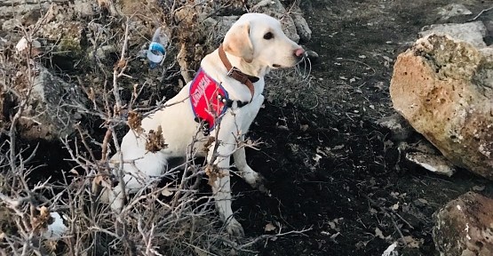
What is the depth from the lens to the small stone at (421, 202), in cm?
388.4
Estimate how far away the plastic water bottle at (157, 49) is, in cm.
412.5
